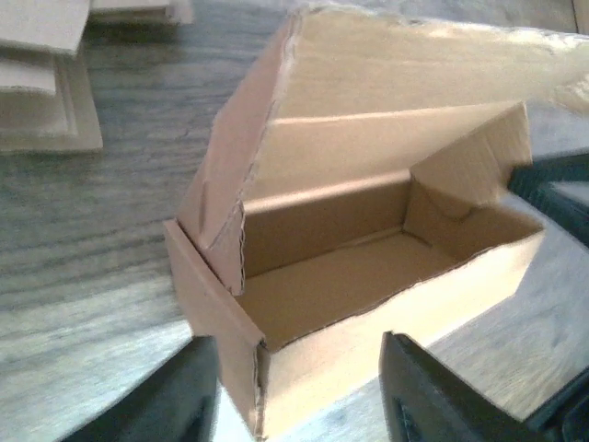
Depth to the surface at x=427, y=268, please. 237 millimeters
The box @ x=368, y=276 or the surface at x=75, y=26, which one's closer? the surface at x=75, y=26
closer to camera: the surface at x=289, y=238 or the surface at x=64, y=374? the surface at x=64, y=374
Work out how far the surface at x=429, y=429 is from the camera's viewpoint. 62 millimeters
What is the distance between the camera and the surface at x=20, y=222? 168 millimeters
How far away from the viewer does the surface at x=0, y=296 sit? 161 millimeters
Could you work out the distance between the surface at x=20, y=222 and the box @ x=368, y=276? 187 millimeters
